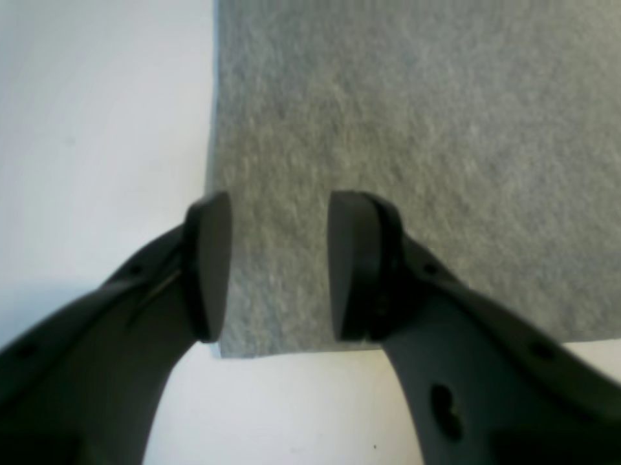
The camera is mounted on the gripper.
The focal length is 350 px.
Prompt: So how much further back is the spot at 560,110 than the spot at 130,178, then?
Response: 1.8 inches.

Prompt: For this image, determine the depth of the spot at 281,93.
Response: 8.5 inches.

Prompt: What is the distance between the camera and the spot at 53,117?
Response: 7.6 inches.

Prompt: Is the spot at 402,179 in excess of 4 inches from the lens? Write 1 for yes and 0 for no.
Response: 1

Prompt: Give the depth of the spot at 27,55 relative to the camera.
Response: 8.0 inches.

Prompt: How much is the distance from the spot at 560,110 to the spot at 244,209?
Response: 8.3 inches.

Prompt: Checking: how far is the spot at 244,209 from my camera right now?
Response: 7.5 inches.

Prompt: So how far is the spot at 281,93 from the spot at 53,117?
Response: 5.2 inches.

